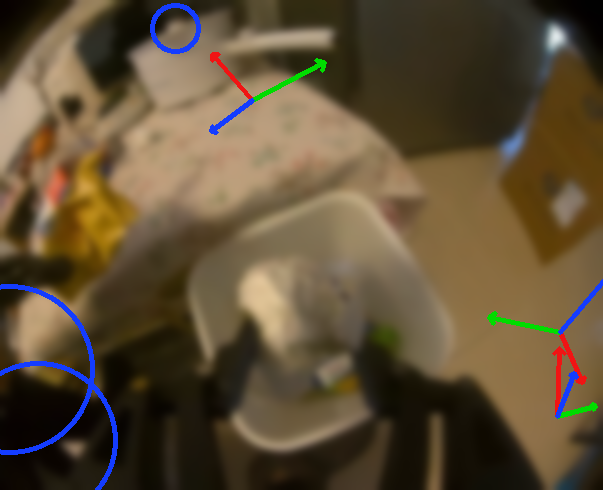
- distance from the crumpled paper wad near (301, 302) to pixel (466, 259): 54.9 cm
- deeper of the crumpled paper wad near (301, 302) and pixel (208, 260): Pixel (208, 260)
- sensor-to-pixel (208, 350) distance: 20.1 cm
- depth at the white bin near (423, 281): 20.6 cm
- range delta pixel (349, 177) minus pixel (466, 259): -23.3 cm
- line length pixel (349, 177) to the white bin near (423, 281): 13.4 cm
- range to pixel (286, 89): 30.5 cm
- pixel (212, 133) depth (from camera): 27.0 cm
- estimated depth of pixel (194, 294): 22.8 cm
